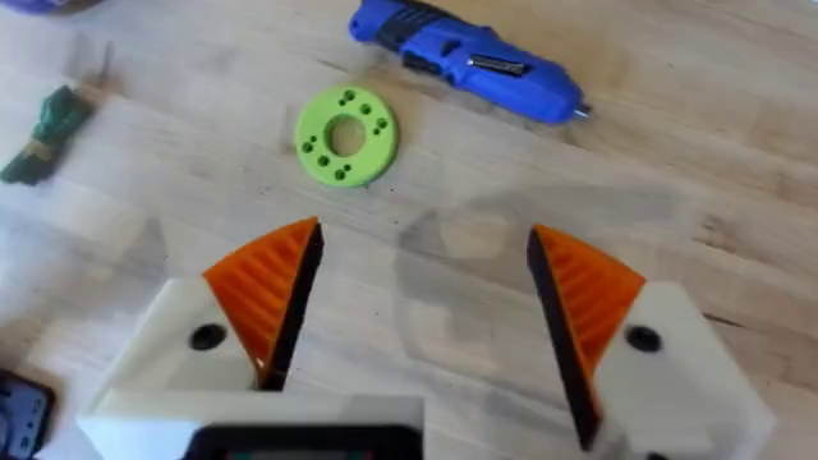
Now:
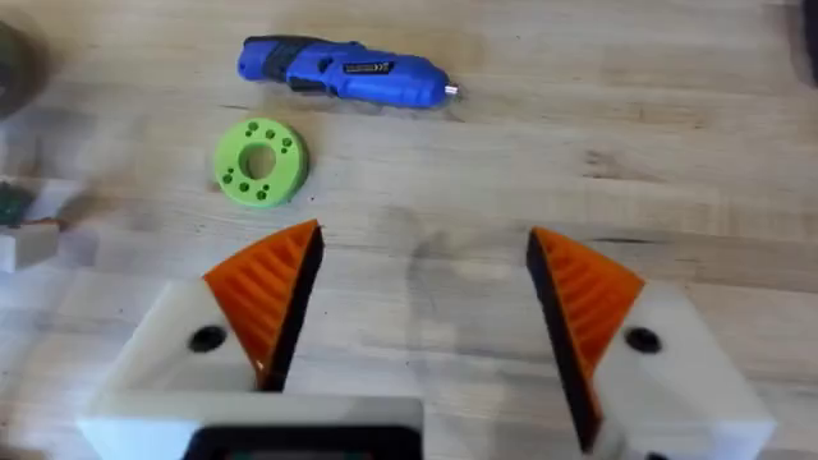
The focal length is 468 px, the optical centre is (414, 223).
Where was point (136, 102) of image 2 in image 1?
[221, 32]
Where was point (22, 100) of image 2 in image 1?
out of view
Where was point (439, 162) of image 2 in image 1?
[540, 185]
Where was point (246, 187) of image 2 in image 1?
[325, 161]
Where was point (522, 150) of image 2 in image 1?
[636, 194]
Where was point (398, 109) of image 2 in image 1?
[511, 114]
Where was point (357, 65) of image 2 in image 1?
[486, 59]
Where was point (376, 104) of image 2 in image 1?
[489, 102]
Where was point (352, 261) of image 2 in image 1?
[418, 267]
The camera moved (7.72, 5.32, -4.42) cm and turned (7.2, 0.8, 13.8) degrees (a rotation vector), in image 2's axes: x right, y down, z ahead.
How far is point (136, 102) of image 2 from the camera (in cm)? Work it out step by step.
Same point in image 1: (221, 32)
Lens distortion: small
With the camera's turn undone = (221, 32) rotated by (-7.2, -0.8, -13.8) degrees = (188, 146)
Parallax in x = 188 - 136 = 52 px
Pixels from centre = 188 - 414 = -226 px
Depth = (focal length · move right - pixels from centre · move ahead) / parallax = (468 · 7.72 - (-226) · (-4.42)) / 52 = (3612.96 - 998.92) / 52 = 2614.04 / 52 = 50.3 cm
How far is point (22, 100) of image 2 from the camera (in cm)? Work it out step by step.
Same point in image 1: out of view, so can't triangulate
Estimated depth ≈ 50.5 cm
